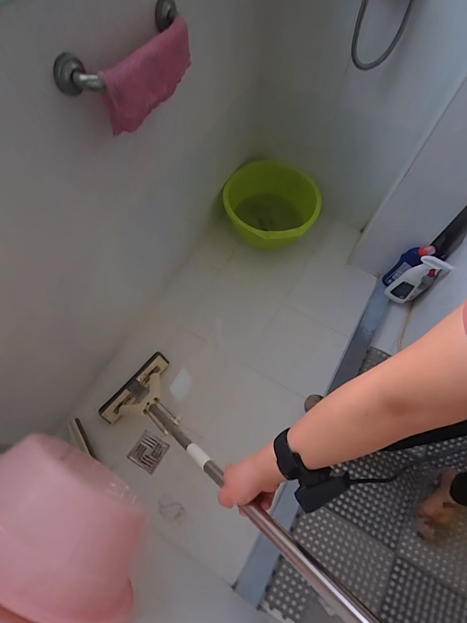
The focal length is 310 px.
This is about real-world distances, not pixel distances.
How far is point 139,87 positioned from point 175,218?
0.655 metres

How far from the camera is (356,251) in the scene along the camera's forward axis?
139.3 centimetres

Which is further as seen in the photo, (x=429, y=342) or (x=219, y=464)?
(x=219, y=464)

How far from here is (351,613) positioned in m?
0.279

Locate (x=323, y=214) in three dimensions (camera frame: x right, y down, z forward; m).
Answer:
(0.417, -0.445, 1.433)

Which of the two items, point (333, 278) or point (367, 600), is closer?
point (367, 600)

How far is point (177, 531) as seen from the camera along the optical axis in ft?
3.200

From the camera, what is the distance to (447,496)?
95.8cm

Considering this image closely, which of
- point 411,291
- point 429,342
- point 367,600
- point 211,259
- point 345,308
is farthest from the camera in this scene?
point 345,308

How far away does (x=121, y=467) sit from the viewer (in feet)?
3.448

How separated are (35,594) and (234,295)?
1158 mm

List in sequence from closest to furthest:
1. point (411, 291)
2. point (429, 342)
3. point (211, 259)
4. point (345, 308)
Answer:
point (429, 342), point (411, 291), point (211, 259), point (345, 308)

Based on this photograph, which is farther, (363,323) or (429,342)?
(363,323)

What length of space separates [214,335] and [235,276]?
0.303 meters

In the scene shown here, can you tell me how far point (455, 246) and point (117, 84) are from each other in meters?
1.232

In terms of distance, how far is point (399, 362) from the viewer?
12.07 inches

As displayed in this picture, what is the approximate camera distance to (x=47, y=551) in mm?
408

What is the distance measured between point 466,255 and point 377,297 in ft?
1.172

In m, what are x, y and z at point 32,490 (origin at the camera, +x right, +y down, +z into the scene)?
(-0.283, 0.251, 0.436)

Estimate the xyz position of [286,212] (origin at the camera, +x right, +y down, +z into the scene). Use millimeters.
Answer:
(262, -487, 1526)

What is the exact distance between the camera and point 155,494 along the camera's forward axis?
1.030 m

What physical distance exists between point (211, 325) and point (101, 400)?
1.681 feet

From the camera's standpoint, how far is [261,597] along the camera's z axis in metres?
0.914
